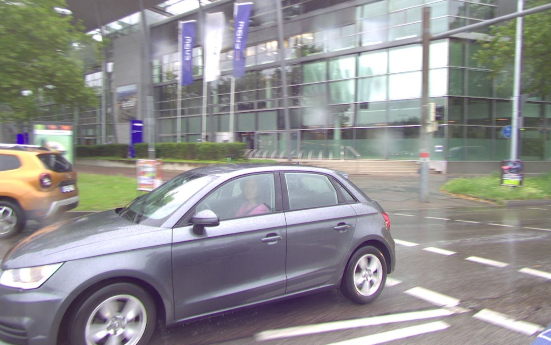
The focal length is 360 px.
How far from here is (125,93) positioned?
45.3 metres

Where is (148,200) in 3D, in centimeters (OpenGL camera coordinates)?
(-135, -29, -377)

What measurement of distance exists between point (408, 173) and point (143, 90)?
111ft

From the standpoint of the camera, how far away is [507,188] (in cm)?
1276

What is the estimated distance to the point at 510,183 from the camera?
13641 millimetres

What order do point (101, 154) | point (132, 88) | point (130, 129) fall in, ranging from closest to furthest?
point (130, 129)
point (101, 154)
point (132, 88)

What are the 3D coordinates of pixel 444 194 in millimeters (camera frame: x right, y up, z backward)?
(6272, -784, -13658)

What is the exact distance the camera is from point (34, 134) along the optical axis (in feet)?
42.7

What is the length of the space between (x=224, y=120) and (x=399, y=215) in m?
30.5

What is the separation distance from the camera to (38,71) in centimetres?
2068

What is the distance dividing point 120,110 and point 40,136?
3565 cm

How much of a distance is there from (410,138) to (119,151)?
73.1 ft

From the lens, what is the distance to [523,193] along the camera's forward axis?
41.9ft

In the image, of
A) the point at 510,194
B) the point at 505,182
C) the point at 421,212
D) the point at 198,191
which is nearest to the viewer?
the point at 198,191

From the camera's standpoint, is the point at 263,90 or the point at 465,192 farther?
the point at 263,90

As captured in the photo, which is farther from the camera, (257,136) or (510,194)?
(257,136)

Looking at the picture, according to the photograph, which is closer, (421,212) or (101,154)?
(421,212)

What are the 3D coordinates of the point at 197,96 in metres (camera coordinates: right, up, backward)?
(-8.93, 8.31, -40.24)

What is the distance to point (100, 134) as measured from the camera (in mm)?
57313

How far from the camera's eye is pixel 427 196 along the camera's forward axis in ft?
39.7

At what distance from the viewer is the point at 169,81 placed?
42.4m

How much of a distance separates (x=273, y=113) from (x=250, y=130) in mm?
2911

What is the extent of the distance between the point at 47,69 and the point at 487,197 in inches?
916
